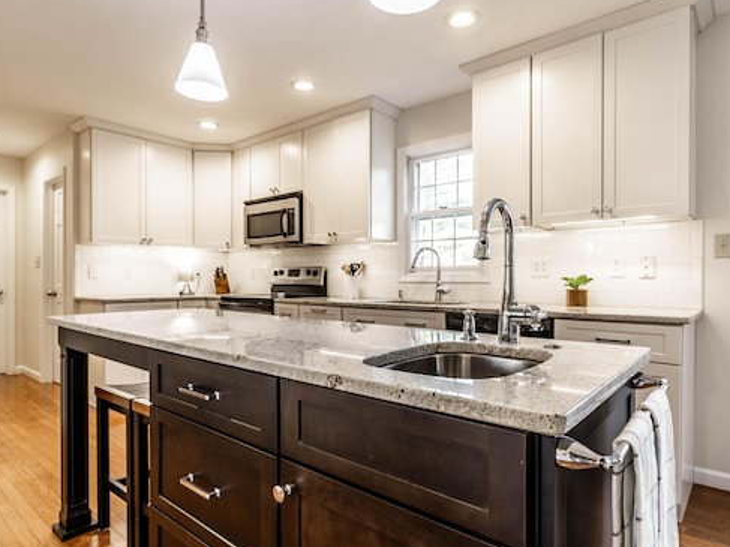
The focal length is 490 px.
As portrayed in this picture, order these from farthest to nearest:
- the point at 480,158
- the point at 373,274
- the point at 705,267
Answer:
the point at 373,274 → the point at 480,158 → the point at 705,267

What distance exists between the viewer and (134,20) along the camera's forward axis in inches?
107

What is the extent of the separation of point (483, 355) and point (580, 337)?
1316mm

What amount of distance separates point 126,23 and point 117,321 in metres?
1.78

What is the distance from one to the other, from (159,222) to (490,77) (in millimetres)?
3313

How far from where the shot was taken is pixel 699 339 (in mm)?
2613

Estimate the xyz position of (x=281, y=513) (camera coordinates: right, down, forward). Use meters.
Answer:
(-0.19, 0.54, 1.09)

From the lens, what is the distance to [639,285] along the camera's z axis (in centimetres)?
283

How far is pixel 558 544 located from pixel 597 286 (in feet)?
8.46

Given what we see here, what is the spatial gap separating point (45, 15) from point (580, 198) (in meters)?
3.08

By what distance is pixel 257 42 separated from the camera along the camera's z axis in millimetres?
2977

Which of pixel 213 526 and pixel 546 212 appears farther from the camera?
pixel 546 212

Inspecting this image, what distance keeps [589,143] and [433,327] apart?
137 cm

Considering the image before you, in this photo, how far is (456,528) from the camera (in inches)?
31.1

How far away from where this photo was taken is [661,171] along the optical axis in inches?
97.2

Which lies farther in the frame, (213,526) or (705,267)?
(705,267)

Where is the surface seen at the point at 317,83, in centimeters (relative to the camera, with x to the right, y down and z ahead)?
(-34, -137, 357)

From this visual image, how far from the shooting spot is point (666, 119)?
2.47 m

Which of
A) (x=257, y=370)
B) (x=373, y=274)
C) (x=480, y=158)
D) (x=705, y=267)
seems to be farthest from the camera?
(x=373, y=274)

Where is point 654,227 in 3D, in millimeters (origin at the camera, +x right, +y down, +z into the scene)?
(1668, -266, 2790)

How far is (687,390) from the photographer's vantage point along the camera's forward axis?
2349 mm

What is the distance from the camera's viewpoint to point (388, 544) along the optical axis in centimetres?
89

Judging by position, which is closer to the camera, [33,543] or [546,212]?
[33,543]
